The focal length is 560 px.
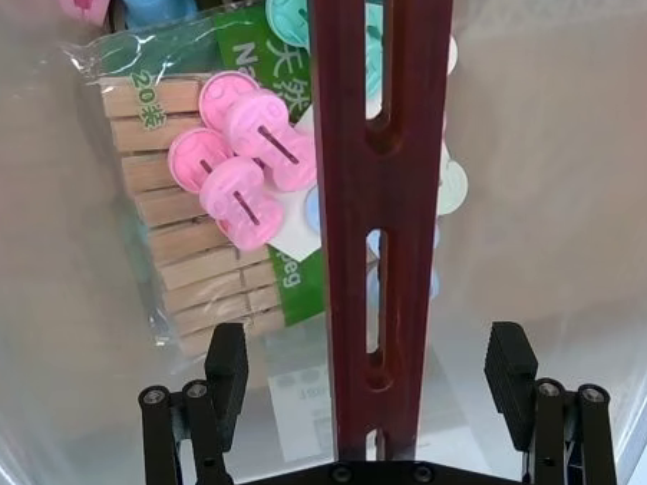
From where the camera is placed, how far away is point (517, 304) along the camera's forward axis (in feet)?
1.131

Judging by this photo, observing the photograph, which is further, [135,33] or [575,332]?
[575,332]

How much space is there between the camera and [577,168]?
0.306 metres

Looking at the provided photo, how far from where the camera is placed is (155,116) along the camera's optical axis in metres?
0.212

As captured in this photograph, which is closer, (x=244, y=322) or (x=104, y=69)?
(x=104, y=69)

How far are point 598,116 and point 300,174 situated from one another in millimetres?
170

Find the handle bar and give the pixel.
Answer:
[382, 154]

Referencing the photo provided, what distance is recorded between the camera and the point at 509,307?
345mm

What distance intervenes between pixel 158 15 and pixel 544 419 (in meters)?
0.178

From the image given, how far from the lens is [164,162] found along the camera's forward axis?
0.726ft

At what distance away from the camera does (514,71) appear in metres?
0.270

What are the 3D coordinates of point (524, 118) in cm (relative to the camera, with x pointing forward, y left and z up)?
(28.4, -10.0, 6.1)

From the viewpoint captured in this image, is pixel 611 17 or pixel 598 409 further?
pixel 611 17

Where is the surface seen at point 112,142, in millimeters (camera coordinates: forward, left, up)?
(223, 82, 39)

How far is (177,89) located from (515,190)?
0.186 m

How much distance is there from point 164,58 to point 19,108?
0.207 ft

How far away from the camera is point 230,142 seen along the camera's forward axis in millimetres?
196

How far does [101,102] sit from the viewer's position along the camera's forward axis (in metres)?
0.223
